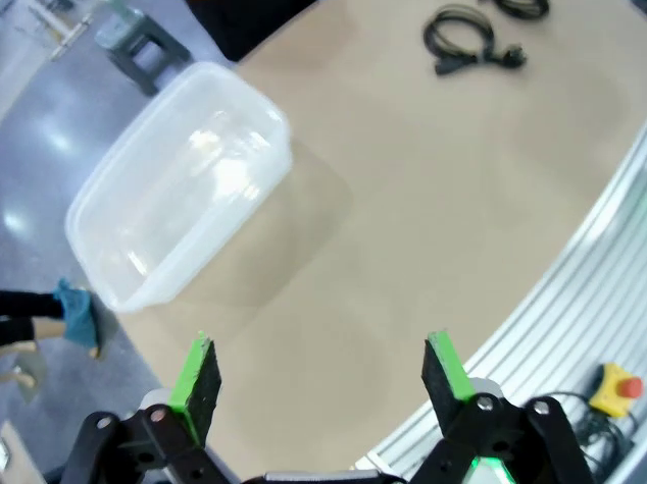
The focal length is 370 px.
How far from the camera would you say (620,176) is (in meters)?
0.562

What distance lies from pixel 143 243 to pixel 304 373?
12.65 inches

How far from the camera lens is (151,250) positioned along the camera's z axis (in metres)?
0.537

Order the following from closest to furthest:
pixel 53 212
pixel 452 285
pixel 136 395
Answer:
pixel 452 285 → pixel 136 395 → pixel 53 212

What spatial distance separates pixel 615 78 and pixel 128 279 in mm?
889

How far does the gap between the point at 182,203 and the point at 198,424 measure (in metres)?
0.494

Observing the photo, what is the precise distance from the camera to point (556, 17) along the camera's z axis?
510 mm

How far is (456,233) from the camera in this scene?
0.472 meters

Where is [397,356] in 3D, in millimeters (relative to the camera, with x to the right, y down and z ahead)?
(96, 147, 456)

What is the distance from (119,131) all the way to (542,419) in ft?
7.173

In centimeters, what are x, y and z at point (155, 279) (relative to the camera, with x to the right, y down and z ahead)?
(-20.4, 4.5, 41.7)

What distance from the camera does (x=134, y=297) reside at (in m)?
0.414

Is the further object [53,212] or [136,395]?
[53,212]

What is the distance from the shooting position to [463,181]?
0.484 meters

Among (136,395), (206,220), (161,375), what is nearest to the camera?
(206,220)

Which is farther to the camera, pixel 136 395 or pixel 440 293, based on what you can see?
pixel 136 395

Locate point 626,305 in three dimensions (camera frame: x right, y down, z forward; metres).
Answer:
(0.565, 0.115, 0.518)

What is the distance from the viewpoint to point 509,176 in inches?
18.60

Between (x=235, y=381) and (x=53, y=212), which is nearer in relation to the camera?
(x=235, y=381)

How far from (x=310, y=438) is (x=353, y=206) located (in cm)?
32.6

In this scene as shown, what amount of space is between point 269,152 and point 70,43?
3018mm

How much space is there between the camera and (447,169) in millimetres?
492

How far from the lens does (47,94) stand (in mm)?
2074
